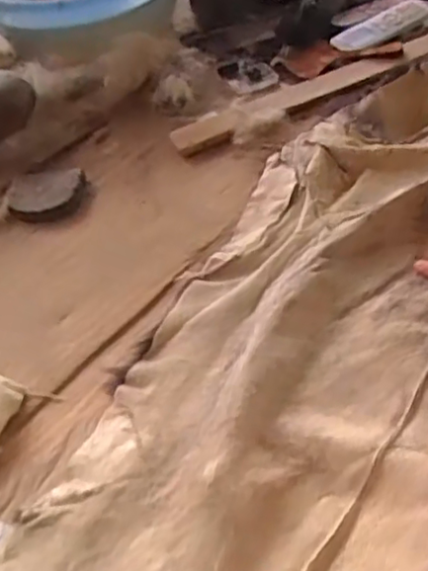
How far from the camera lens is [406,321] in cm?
55.5

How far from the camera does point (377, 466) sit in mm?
463

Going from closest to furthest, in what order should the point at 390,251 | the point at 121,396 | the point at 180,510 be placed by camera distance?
the point at 180,510 → the point at 121,396 → the point at 390,251

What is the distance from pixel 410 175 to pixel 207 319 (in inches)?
11.14

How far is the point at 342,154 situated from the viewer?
729 mm

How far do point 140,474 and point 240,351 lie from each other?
0.454ft

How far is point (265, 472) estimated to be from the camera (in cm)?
47.4

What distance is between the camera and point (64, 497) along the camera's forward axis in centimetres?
50.4

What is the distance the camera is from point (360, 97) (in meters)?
0.79

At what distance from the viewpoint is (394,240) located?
638 mm

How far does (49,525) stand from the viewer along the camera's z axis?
19.18 inches

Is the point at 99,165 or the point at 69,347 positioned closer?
the point at 69,347

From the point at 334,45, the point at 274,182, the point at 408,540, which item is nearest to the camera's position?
the point at 408,540

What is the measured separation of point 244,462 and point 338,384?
111 millimetres

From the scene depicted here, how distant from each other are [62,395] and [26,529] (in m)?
0.14

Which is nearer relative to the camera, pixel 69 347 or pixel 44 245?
pixel 69 347

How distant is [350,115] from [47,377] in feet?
1.50

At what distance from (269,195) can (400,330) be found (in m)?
0.27

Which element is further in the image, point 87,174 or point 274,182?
point 87,174

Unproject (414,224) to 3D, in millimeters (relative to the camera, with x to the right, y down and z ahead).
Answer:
(205, -61, 645)

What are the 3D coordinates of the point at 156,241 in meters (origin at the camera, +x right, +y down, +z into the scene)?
(-0.061, -0.047, 0.735)

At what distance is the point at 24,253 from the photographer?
0.76 m

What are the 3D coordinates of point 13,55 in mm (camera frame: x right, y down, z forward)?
(-292, -337, 1016)
